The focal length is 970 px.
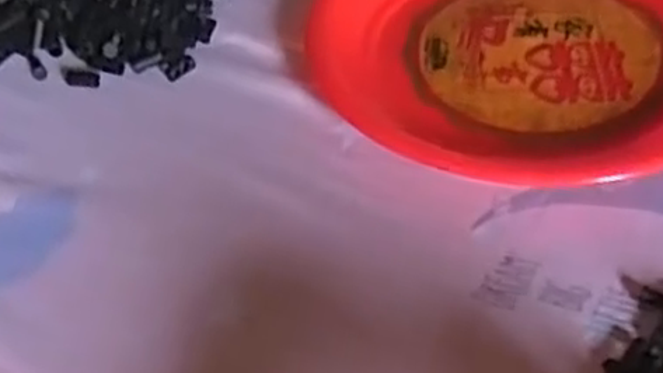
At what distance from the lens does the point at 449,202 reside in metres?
0.494

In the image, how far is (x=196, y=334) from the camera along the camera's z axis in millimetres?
440

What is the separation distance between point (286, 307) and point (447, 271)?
79mm

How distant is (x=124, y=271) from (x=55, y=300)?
0.035m

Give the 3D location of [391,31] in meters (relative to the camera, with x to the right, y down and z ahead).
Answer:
(0.037, -0.093, 0.592)

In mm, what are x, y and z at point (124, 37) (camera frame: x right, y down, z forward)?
(-126, -91, 610)

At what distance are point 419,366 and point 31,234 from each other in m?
0.214

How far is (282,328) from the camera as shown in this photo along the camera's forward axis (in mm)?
437

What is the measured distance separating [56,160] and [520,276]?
0.265 m

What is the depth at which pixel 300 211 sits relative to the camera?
0.492 metres

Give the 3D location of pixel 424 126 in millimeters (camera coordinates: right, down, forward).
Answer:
(51, -33, 537)

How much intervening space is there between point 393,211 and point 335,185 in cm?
3.4

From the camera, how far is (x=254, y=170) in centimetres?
51.4

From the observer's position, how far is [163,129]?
1.805 feet

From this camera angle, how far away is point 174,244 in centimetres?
47.9

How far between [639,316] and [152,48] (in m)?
0.335

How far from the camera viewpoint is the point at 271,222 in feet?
1.593

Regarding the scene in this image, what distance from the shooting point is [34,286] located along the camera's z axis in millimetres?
477
